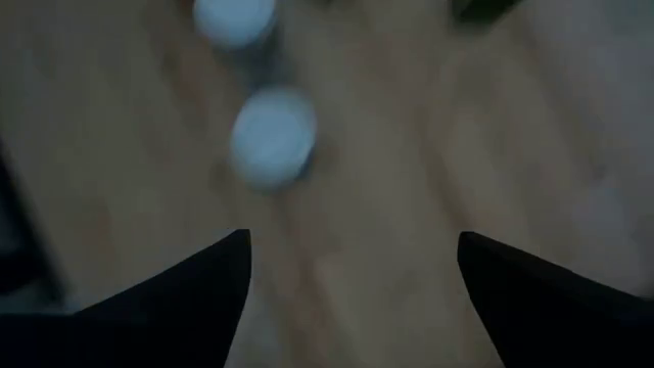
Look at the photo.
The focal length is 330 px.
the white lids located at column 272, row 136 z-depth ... 18.4cm
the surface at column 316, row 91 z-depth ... 29.5cm
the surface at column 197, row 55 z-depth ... 29.0cm
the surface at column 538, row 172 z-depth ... 30.3cm
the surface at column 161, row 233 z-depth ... 28.1cm
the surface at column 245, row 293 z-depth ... 10.0cm
